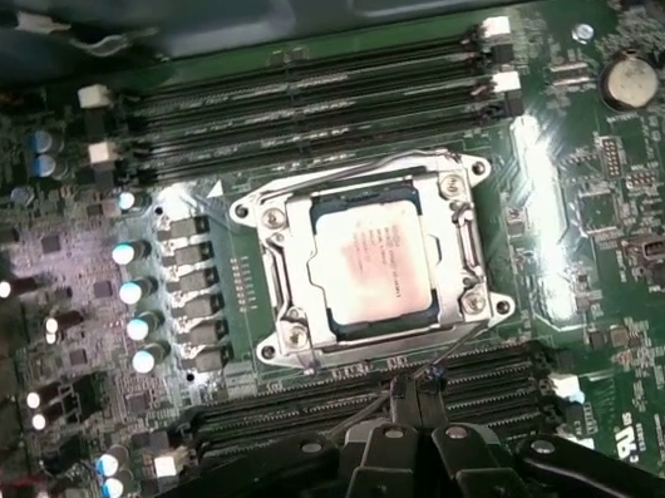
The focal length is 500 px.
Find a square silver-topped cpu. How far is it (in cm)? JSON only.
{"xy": [372, 254], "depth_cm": 19.0}
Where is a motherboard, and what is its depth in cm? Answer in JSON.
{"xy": [235, 237], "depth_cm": 19.6}
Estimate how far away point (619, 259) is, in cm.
20.3
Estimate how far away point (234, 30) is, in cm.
18.6
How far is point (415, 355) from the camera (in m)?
0.20
